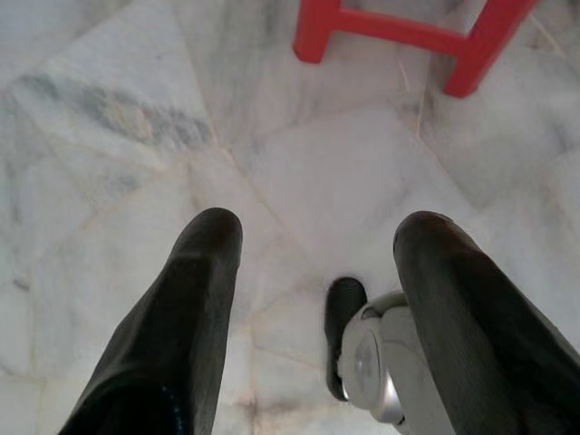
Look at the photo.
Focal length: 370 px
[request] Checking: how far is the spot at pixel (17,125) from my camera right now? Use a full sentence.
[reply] Seen from the camera, the spot at pixel (17,125) lies at a depth of 26.3in.
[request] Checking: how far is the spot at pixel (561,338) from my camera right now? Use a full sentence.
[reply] Seen from the camera, the spot at pixel (561,338) lies at a depth of 2.5in.
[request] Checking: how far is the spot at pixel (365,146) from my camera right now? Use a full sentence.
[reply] Seen from the camera, the spot at pixel (365,146) lies at a depth of 25.5in.
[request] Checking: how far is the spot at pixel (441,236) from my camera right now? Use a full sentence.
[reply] Seen from the camera, the spot at pixel (441,236) lies at a depth of 3.3in.
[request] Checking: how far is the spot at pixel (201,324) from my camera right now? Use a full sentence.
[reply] Seen from the camera, the spot at pixel (201,324) lies at a depth of 2.4in.
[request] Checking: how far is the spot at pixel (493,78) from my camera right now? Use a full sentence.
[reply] Seen from the camera, the spot at pixel (493,78) lies at a depth of 26.2in.
